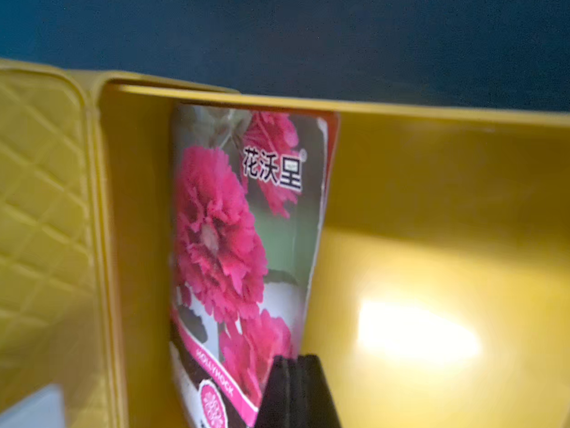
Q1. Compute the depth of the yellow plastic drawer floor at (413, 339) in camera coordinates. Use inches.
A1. 5.2 in.

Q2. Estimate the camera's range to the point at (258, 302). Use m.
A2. 0.102 m.

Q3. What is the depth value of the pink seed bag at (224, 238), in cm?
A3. 10.7 cm.

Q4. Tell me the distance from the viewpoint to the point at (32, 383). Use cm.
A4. 8.3 cm.

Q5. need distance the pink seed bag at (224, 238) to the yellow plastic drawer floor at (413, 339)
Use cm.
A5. 9.0 cm.

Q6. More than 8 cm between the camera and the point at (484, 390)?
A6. Yes.

